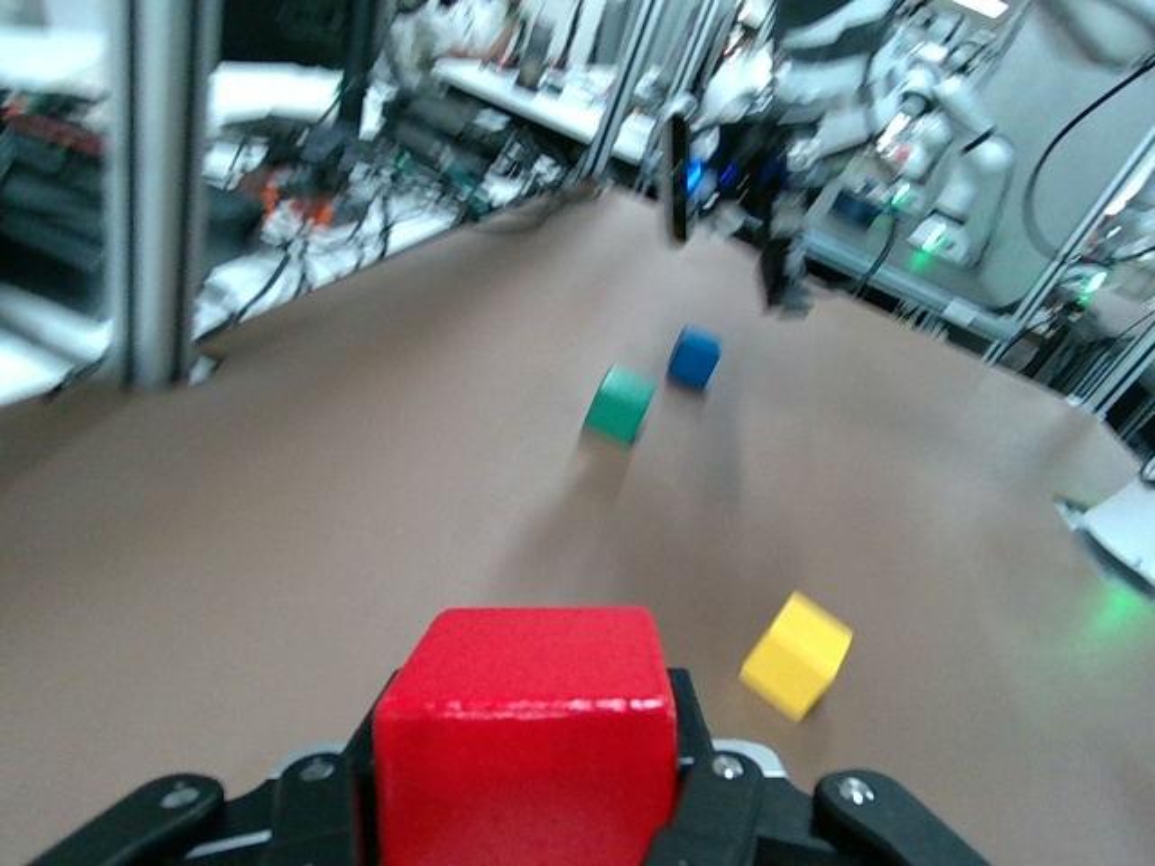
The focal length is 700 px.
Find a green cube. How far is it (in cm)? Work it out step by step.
Position in the image: (623, 397)
Edges: (608, 435), (634, 373)
Size in pixels = sqrt((634 - 608)**2 + (435 - 373)**2) = 67 px
Real size ~ 6.4 cm
Distance from the camera = focal length * real size / size in pixels = 700 * 6.4 / 67 = 66.9 cm
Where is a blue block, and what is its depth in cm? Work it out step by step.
Position in the image: (695, 356)
Edges: (684, 383), (706, 331)
Size in pixels = sqrt((706 - 684)**2 + (383 - 331)**2) = 56 px
Real size ~ 6.5 cm
Distance from the camera = focal length * real size / size in pixels = 700 * 6.5 / 56 = 81.2 cm
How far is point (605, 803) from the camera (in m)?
0.11
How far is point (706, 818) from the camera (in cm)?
9.8
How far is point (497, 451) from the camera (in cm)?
59.4
